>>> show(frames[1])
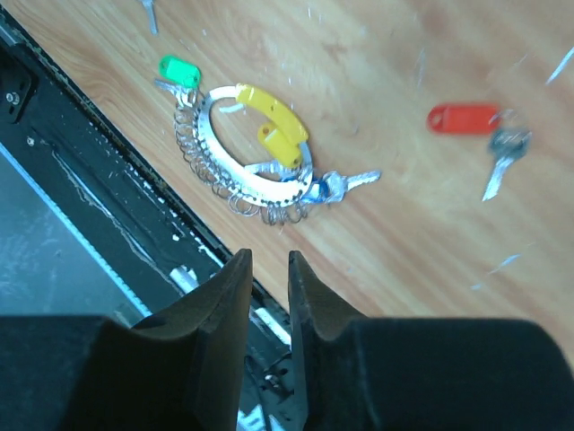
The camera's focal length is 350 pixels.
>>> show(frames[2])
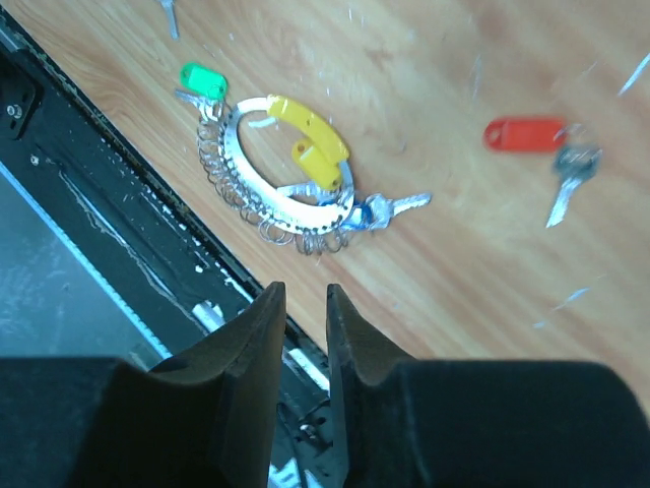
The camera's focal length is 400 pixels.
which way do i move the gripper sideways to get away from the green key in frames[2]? right
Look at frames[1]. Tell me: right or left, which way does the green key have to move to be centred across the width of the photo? right
